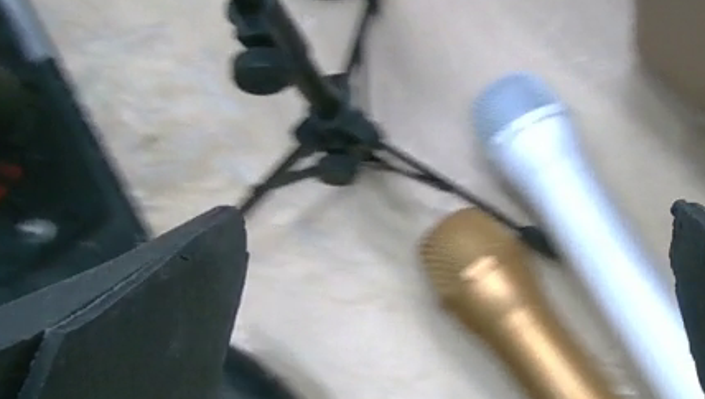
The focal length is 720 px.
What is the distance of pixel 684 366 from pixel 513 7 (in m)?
0.22

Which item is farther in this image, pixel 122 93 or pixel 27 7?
pixel 27 7

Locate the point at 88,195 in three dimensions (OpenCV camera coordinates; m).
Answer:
(-0.147, -0.004, 0.430)

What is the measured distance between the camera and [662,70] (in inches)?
13.54

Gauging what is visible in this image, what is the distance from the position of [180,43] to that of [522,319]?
0.925 feet

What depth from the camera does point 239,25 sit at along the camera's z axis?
25.5cm

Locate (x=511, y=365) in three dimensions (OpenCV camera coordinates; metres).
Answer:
(0.070, 0.072, 0.313)

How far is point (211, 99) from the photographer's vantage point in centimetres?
44.3

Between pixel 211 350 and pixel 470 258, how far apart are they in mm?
195

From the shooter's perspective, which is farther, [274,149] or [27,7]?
[27,7]

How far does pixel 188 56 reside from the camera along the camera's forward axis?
45.8 cm

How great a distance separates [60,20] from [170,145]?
0.447ft

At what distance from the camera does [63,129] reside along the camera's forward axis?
1.482 feet

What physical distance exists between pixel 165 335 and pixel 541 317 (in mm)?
224

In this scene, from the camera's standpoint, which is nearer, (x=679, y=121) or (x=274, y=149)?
(x=679, y=121)

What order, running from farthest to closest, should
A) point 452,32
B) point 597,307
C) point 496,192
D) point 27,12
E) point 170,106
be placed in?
1. point 27,12
2. point 170,106
3. point 452,32
4. point 496,192
5. point 597,307

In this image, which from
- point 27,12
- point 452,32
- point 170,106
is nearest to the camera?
point 452,32

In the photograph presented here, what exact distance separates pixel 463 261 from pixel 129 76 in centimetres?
26.1

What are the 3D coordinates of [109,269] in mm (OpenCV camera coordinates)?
(-35, 10, 112)

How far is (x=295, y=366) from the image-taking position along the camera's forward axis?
14.76 inches

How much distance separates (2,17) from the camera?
1.647 ft

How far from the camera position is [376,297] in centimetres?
37.4

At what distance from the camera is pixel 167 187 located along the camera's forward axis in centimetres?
43.2
